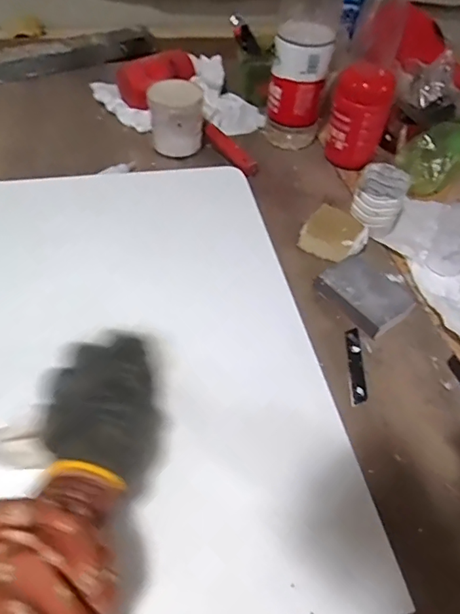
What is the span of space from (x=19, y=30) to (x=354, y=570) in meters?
1.201

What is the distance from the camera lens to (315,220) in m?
0.598

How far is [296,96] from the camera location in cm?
70.9

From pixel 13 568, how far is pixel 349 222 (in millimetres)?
503

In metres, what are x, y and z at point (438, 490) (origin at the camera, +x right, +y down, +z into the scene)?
(0.187, 0.164, 0.421)

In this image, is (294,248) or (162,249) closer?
(162,249)

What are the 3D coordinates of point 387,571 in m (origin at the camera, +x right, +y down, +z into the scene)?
(0.113, 0.189, 0.336)

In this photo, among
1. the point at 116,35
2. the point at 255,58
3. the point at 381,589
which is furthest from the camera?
the point at 116,35

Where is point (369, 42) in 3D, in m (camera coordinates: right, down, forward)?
(0.222, -0.420, 0.745)

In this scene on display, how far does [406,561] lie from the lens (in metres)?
0.387

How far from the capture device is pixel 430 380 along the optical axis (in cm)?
50.2

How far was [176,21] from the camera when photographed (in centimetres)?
105.5

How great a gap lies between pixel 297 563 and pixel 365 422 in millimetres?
168

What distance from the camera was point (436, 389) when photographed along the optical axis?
495mm

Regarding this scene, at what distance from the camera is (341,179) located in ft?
2.429

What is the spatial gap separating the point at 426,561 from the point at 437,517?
3.7cm

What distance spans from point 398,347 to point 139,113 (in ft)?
1.879

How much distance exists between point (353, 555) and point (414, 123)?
0.635 metres

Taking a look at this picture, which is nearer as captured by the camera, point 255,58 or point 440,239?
point 440,239

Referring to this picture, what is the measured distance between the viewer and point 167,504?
1.157 ft

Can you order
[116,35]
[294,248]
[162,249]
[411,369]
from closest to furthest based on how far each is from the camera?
[411,369], [162,249], [294,248], [116,35]

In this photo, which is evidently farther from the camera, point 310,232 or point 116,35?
point 116,35

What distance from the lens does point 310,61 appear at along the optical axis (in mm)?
667
